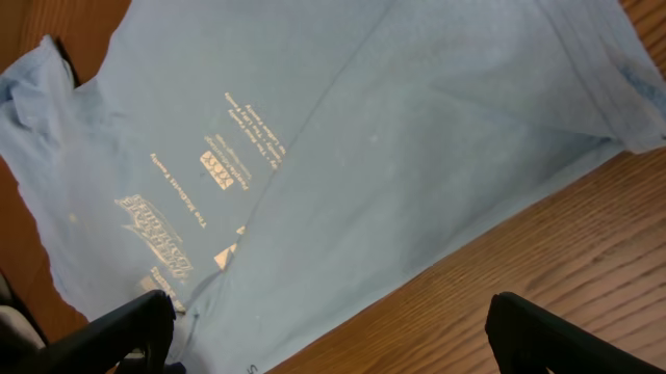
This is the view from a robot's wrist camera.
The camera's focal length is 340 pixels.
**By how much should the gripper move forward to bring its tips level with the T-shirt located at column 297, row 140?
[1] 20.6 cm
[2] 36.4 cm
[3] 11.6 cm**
1

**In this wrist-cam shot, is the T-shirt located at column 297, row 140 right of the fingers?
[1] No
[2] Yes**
1

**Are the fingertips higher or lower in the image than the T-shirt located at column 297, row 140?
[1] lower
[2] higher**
1

